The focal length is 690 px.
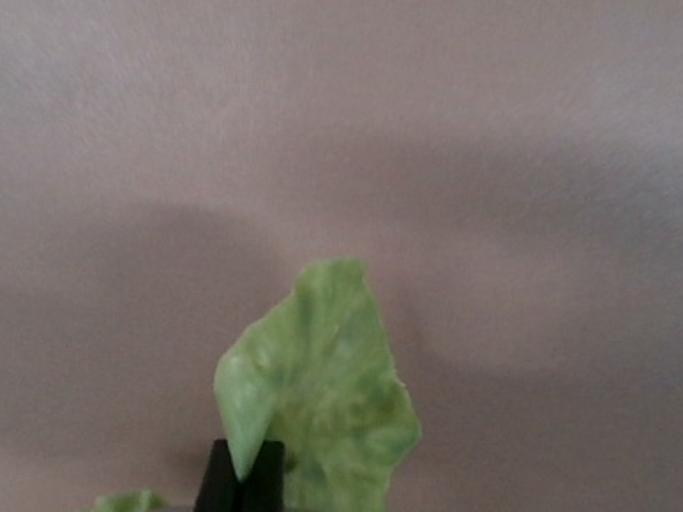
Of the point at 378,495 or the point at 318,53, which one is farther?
the point at 318,53

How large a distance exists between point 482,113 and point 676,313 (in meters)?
0.10

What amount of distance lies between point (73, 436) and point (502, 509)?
0.16 m

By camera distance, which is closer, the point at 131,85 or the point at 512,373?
the point at 131,85

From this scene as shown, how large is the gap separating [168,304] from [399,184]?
91mm

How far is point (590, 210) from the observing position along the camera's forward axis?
24.0 cm

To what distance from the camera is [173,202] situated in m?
0.23

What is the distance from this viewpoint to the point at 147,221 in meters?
0.23

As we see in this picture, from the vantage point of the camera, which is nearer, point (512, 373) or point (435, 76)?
point (435, 76)

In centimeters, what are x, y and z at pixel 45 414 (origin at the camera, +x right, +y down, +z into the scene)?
(-11.0, 5.9, 24.6)

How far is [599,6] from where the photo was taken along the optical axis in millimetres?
227

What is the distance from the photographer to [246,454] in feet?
0.47

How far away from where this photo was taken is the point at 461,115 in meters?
0.23

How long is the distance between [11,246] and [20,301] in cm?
2.0

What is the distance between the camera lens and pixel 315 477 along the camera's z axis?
0.15 metres

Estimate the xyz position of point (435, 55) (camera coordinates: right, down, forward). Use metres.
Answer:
(0.031, -0.066, 0.228)

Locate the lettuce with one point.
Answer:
[318, 392]

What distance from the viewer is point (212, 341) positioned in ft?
0.80
